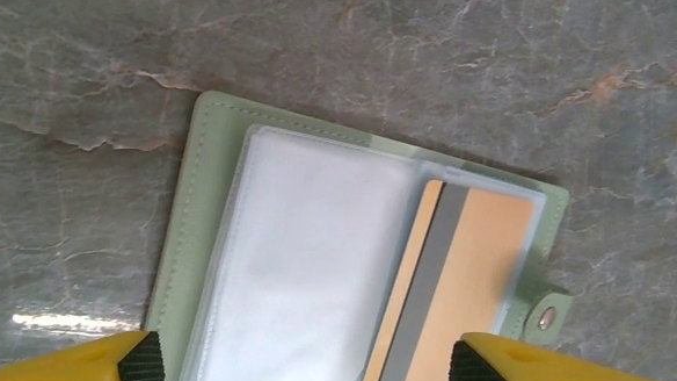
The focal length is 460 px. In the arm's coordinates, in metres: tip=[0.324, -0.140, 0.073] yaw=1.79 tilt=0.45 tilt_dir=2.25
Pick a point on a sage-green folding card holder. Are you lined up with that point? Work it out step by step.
Sage-green folding card holder: pixel (208, 172)
Where the gripper would land: (234, 250)
Error right in the image ~ -0.006 m
Error up in the image ~ 0.026 m
Image right, in the arm's axes = (cos(yaw), sin(yaw)) = (cos(1.79), sin(1.79)) = (-0.217, 0.976)
Image up, in the arm's axes = (-sin(yaw), cos(yaw)) = (-0.976, -0.217)
Move = error right * image right + error up * image up = -0.006 * (-0.217, 0.976) + 0.026 * (-0.976, -0.217) = (-0.024, -0.011) m
Target = tip + move = (0.324, -0.140) + (-0.024, -0.011) = (0.300, -0.151) m
Distance to move = sqrt((-0.024)**2 + (-0.011)**2) = 0.026 m
Lined up (within 0.02 m)? 0.026 >= 0.02, so no
